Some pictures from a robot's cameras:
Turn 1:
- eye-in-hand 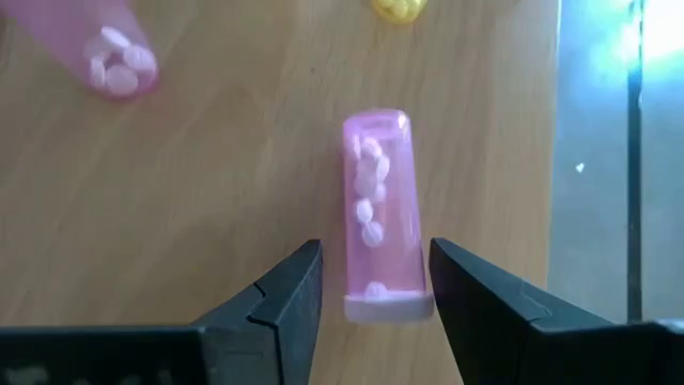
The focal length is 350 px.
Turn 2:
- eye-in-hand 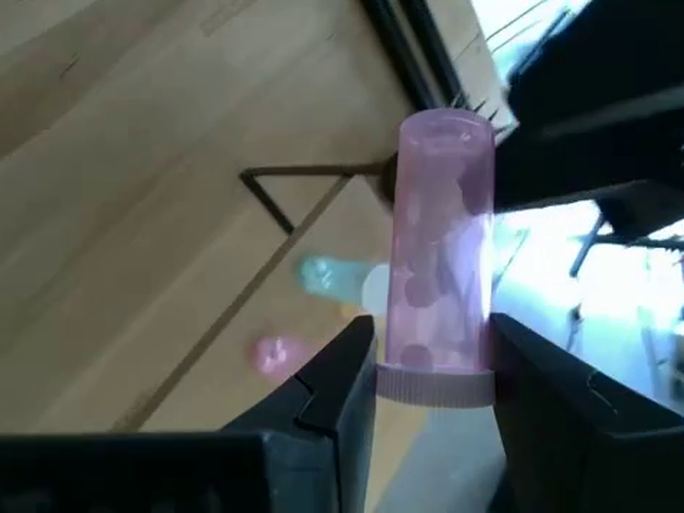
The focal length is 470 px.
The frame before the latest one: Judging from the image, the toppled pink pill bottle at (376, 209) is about seven centimetres long.
